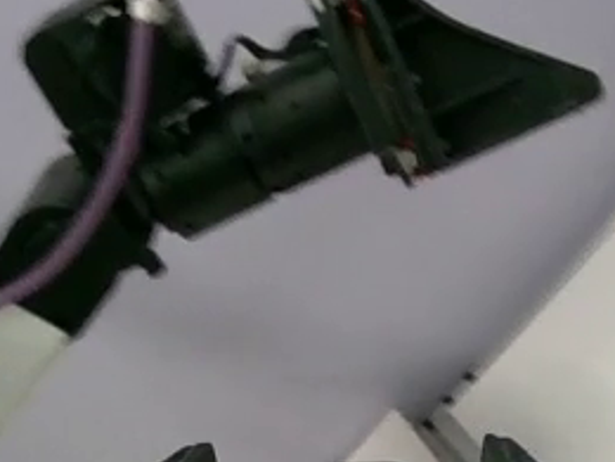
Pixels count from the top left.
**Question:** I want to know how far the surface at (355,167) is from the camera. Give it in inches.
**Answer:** about 32.3 inches

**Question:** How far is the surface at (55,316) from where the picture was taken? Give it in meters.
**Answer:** about 0.464 meters

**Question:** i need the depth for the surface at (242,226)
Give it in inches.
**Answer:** about 32.0 inches

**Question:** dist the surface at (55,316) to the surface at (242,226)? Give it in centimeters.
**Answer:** about 35.7 centimeters

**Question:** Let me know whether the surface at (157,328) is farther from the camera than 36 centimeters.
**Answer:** yep

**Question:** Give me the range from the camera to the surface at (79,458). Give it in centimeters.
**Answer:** about 83.4 centimeters

